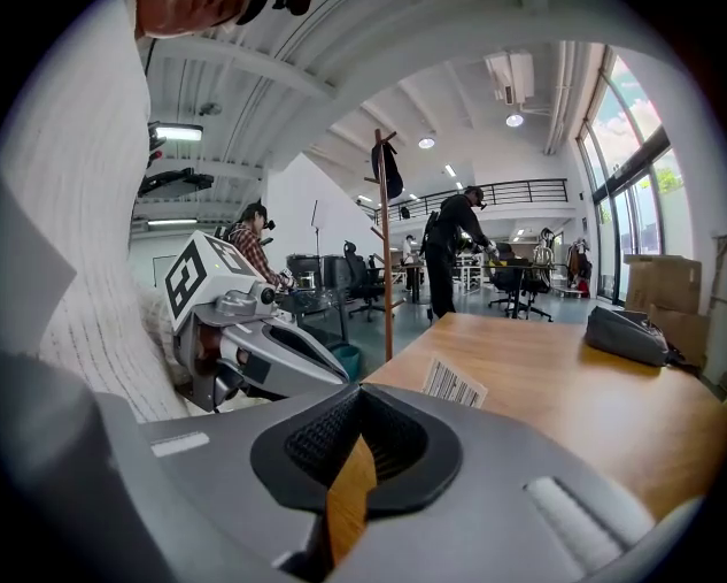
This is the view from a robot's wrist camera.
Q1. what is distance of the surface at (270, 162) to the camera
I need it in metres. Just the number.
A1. 2.12

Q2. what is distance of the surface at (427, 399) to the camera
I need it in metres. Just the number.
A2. 0.08

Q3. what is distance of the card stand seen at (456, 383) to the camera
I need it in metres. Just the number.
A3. 0.17

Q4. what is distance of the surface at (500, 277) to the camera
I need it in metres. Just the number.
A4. 2.41

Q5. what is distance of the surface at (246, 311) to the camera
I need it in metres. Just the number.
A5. 0.14

